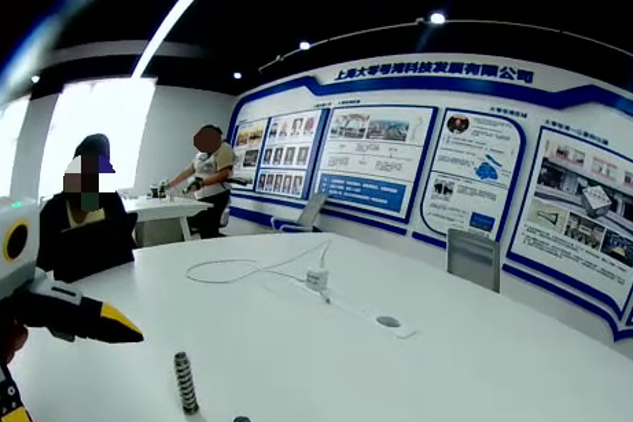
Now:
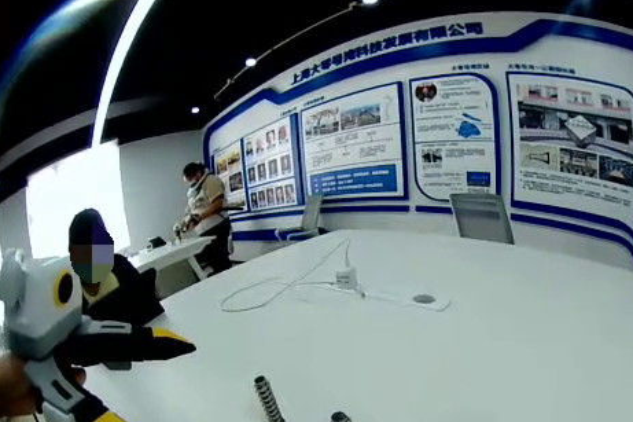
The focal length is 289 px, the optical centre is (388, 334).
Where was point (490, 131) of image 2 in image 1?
[508, 178]
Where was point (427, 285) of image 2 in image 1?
[397, 309]
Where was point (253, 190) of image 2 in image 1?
[264, 171]
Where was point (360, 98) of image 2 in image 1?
[393, 112]
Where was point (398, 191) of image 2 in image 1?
[400, 213]
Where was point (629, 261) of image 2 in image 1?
[608, 337]
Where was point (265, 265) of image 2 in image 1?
[244, 245]
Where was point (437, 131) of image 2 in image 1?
[456, 164]
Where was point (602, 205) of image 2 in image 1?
[595, 277]
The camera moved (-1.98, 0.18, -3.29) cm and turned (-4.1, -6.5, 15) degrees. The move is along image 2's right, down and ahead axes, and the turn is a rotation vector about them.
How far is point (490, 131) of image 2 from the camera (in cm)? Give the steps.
In image 1: (508, 178)
Lens distortion: too large to triangulate
Estimated depth ≈ 158.1 cm
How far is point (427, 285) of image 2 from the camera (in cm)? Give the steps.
In image 1: (397, 309)
Lens distortion: small
With the camera's turn undone = (397, 309) rotated by (4.1, 6.5, -15) degrees = (420, 282)
Shift in x = 420 − 427 = -7 px, too small to triangulate
Estimated depth ≈ 57.5 cm
